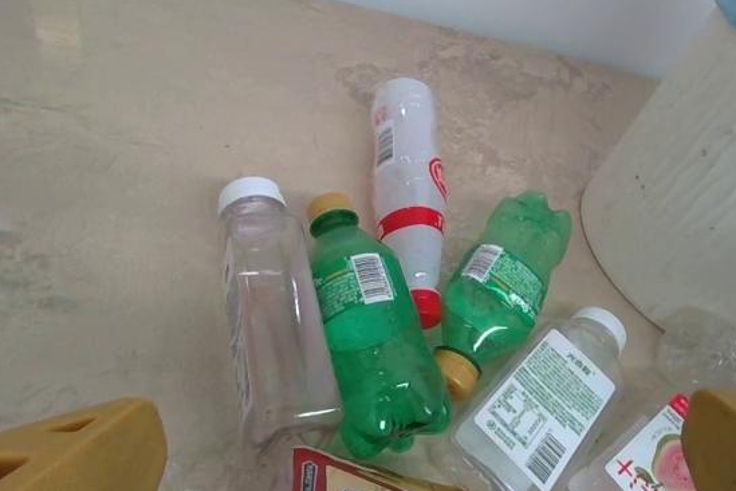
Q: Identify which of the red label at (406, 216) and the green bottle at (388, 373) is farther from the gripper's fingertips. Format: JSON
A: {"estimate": "red label"}
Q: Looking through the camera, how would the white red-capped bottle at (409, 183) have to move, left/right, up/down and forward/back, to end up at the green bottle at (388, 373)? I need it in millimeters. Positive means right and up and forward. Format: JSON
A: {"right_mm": -10, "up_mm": -104, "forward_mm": -107}
